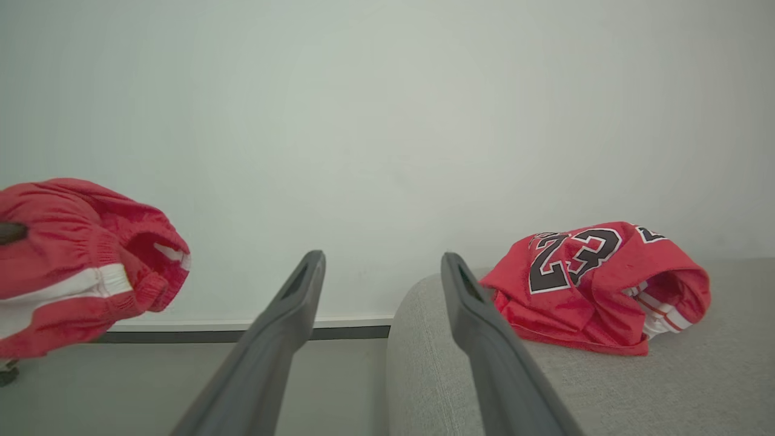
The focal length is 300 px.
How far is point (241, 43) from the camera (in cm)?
51.9
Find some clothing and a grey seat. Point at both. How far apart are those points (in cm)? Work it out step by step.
Clothing: pixel (601, 286), depth ≈ 26.1 cm
Grey seat: pixel (695, 389), depth ≈ 22.6 cm
Gap across the image ≈ 10.3 cm
Depth gap = 26.1 − 22.6 = 3.5 cm
Straight-line distance = √(gap across the image² + depth gap²) = √(10.3² + 3.5²) = 10.9 cm
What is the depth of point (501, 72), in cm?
55.9
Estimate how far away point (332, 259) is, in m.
0.702
